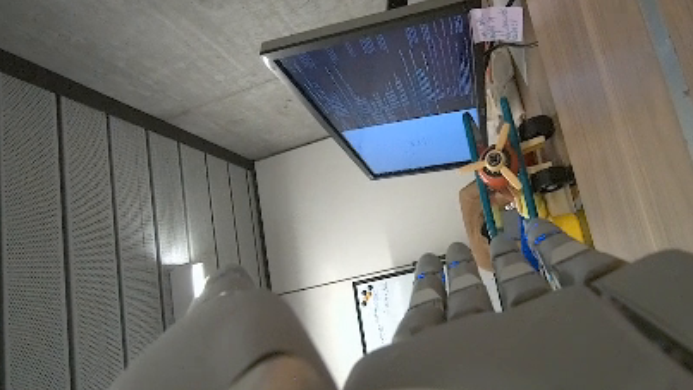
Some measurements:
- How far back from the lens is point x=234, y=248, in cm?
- about 228 cm
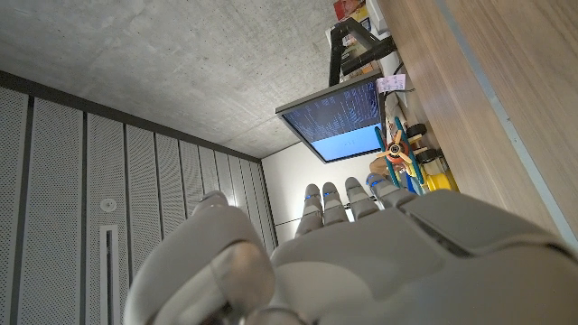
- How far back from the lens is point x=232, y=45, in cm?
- about 111 cm
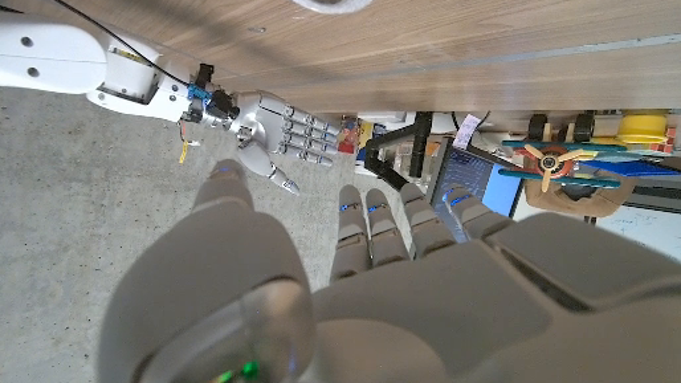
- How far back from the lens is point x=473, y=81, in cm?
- about 51 cm
